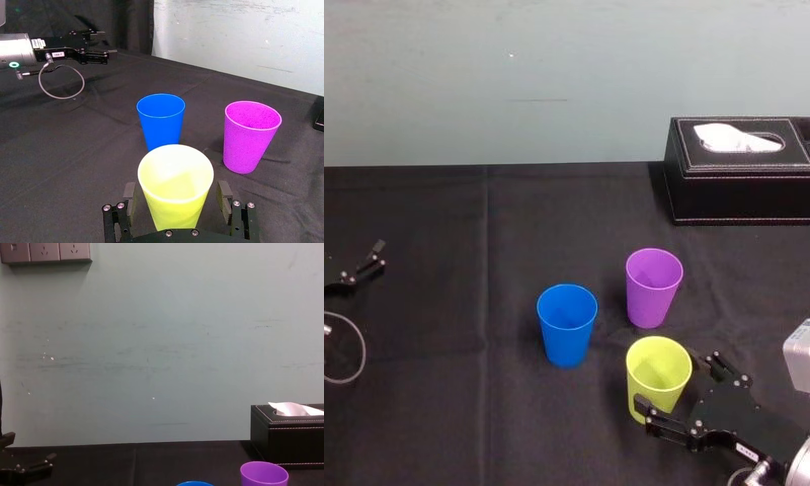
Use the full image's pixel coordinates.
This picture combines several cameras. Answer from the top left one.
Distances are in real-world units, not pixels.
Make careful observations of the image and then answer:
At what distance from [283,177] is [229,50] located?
0.66 m

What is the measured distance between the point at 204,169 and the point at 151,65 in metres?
0.53

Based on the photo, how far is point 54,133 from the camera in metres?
0.35

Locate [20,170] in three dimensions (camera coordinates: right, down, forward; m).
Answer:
(-0.206, 0.066, 0.283)

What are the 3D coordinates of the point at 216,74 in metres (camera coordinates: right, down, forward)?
(0.147, -0.142, 0.559)

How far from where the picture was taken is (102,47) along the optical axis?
2.792 ft

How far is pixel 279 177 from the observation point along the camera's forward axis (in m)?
0.26

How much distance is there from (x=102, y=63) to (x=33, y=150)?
0.21 meters

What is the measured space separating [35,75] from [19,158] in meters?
0.39

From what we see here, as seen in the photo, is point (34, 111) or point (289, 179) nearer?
point (289, 179)

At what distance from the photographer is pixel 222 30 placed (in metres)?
0.78

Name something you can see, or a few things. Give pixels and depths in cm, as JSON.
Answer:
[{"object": "blue cup", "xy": [160, 122], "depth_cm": 24.0}]

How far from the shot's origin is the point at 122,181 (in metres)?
0.26

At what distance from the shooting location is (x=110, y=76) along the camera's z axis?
22.41 inches

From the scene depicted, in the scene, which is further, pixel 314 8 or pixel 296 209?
pixel 314 8

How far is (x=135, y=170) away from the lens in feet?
0.91

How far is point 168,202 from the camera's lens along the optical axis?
143 mm

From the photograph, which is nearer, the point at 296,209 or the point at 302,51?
the point at 296,209
